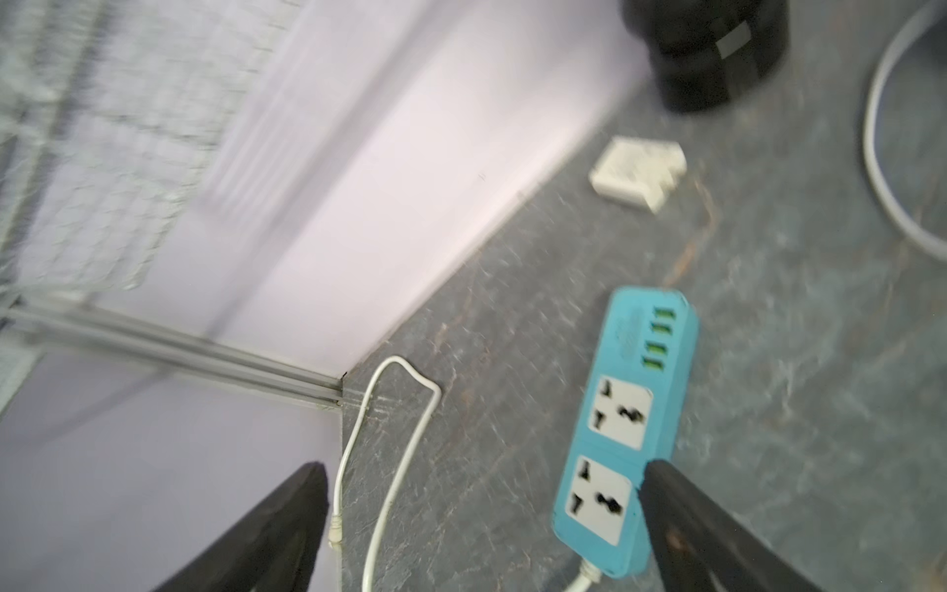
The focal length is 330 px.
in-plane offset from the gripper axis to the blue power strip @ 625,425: right: 92 mm and down: 74 mm
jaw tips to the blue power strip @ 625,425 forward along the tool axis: 86 mm
